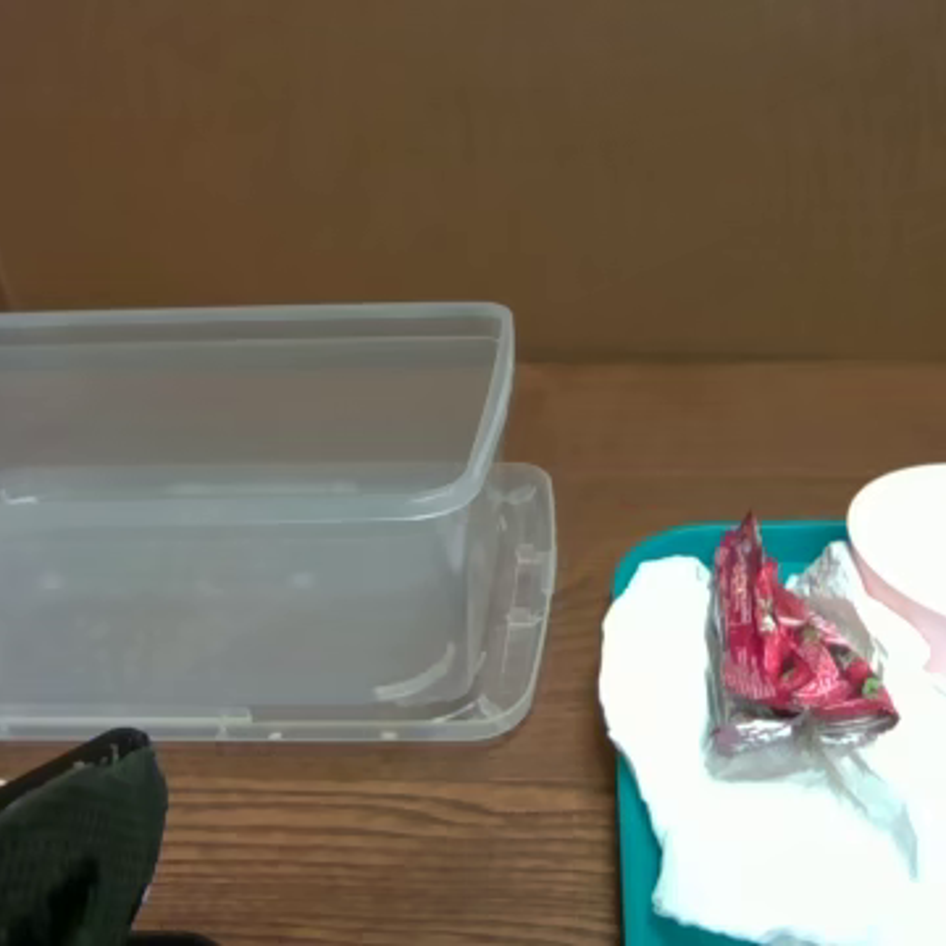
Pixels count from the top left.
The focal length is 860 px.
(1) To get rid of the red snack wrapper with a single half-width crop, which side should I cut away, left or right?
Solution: Right
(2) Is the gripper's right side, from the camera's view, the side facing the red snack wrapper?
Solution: Yes
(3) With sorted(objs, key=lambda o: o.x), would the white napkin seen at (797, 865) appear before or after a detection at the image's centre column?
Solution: After
